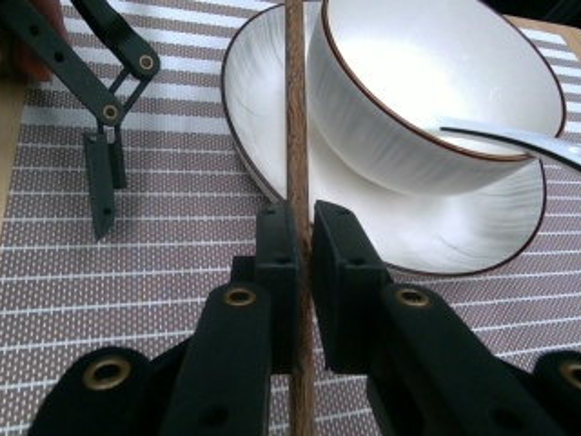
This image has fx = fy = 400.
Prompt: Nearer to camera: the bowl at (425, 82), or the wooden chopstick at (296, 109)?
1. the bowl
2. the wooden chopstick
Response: 2

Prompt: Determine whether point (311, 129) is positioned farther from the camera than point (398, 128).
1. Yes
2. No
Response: 1

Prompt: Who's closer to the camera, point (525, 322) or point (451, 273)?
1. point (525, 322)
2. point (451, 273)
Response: 2

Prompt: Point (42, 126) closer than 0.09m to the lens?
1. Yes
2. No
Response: 2

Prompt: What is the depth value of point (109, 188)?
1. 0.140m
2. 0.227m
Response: 1

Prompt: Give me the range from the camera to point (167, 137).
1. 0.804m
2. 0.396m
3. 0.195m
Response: 3

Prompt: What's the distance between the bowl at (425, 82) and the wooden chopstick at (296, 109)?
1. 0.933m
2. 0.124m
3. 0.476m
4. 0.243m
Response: 2

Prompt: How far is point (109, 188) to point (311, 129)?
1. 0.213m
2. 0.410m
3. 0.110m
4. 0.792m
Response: 3

